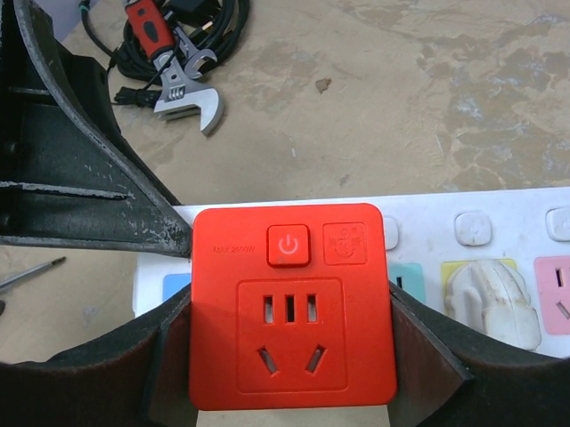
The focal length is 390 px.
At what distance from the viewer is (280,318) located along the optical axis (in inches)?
4.32

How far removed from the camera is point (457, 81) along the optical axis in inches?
11.78

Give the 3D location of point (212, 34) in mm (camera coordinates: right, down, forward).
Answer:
(-76, -188, 410)

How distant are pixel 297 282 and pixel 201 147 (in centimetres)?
27.1

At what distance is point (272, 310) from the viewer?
11.1cm

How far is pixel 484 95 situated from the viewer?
28.6 centimetres

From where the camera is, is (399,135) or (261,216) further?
(399,135)

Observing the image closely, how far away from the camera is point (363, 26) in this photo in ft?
1.180

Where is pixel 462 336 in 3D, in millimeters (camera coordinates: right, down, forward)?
(40, 28, 84)

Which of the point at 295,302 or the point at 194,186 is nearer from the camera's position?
the point at 295,302

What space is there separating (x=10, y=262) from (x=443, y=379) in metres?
0.422

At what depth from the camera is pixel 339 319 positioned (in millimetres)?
109

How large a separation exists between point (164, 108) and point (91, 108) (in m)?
0.169

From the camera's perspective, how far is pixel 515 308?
0.136 metres

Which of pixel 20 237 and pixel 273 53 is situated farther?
pixel 273 53

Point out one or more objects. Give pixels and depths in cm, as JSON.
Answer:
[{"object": "strip", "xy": [518, 223], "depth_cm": 16.5}, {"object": "white plug", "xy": [487, 298], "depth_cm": 14.1}, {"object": "red cube plug", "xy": [288, 303], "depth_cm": 11.2}]

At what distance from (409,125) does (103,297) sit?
282mm

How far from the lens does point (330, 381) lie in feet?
0.344
